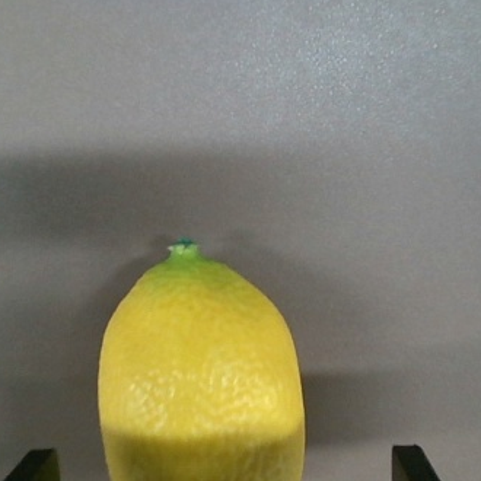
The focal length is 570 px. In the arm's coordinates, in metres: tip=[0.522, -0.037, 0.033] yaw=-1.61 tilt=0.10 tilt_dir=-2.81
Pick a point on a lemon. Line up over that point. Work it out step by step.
Lemon: pixel (201, 392)
Where the gripper would land: (227, 455)
Gap right in the image ≈ -0.005 m
Gap up in the image ≈ 0.027 m
Image right, in the arm's axes = (cos(yaw), sin(yaw)) = (cos(-1.61), sin(-1.61)) = (-0.039, -0.999)
Image up, in the arm's axes = (-sin(yaw), cos(yaw)) = (0.999, -0.039)
Move = gap right × image right + gap up × image up = -0.005 × (-0.039, -0.999) + 0.027 × (0.999, -0.039) = (0.027, 0.004) m
Goal = tip + move = (0.522, -0.037) + (0.027, 0.004) = (0.549, -0.033) m
Distance to move = √(0.027² + 0.004²) = 0.027 m
Lined up before the move (within 0.02 m)? 0.027 ≥ 0.02, so no
